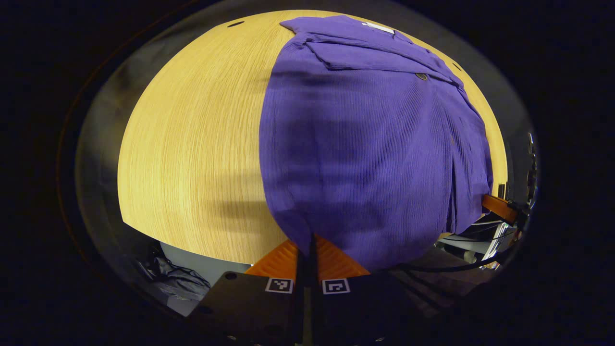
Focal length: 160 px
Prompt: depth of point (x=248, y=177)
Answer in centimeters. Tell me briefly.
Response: The depth is 15.5 cm.

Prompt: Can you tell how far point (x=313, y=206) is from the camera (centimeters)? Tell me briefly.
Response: 14.3 cm from the camera.

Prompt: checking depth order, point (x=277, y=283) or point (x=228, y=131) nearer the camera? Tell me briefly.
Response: Point (x=277, y=283).

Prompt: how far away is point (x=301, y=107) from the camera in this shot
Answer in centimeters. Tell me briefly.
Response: Point (x=301, y=107) sits about 15.2 cm away.

